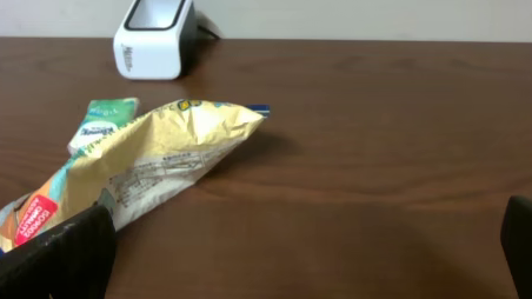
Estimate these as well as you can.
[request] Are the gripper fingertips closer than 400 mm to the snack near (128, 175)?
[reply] Yep
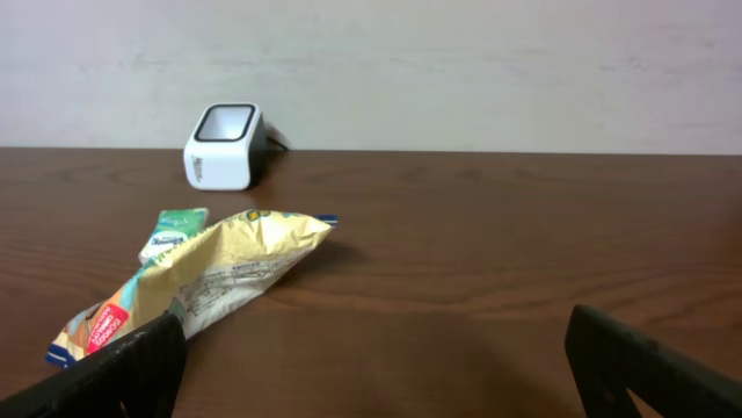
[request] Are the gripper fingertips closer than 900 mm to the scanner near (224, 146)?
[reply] Yep
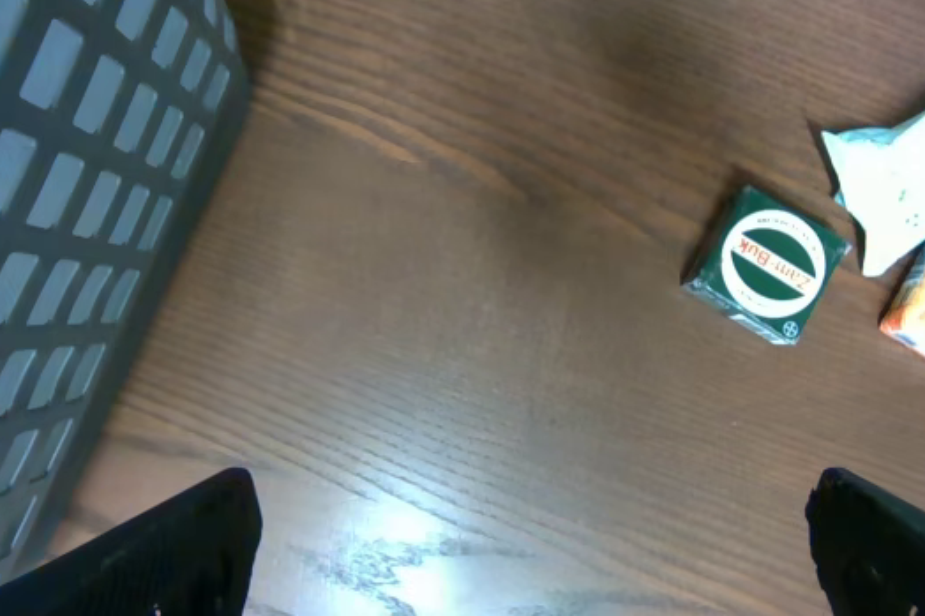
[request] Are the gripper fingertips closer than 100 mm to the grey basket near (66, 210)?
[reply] Nope
